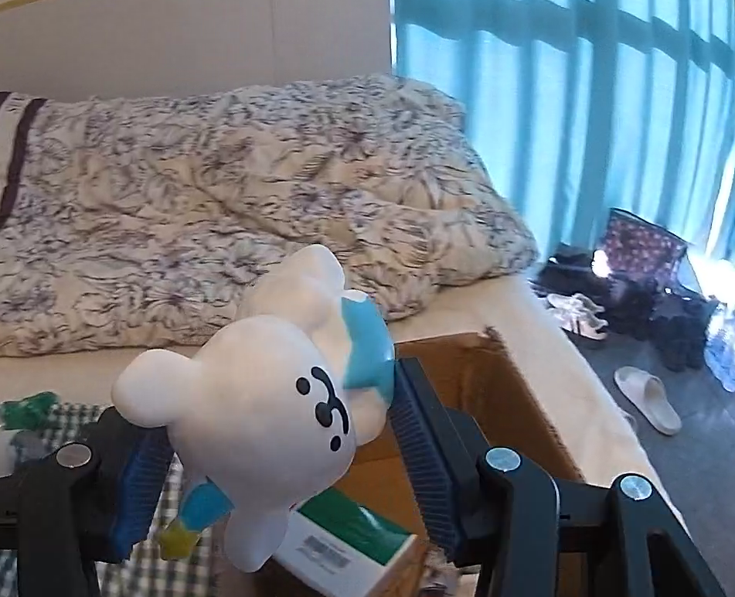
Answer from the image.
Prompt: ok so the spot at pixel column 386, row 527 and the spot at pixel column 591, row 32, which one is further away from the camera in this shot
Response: the spot at pixel column 591, row 32

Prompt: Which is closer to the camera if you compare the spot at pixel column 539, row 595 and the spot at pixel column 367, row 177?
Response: the spot at pixel column 539, row 595

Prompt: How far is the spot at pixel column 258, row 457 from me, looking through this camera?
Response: 85 millimeters

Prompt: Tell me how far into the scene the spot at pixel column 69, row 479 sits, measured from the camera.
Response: 64 millimeters

